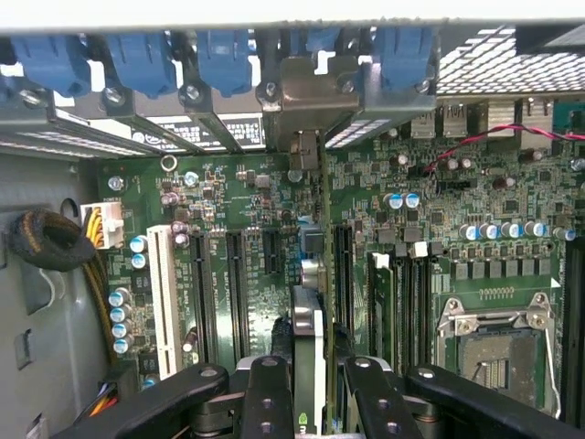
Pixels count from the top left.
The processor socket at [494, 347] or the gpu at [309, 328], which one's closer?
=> The gpu.
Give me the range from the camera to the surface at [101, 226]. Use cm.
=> Approx. 17.8 centimeters.
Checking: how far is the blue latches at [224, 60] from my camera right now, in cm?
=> Approx. 8.1 centimeters.
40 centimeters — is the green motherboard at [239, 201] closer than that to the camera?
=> Yes.
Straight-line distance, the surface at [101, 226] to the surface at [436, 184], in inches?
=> Approx. 7.2 inches.
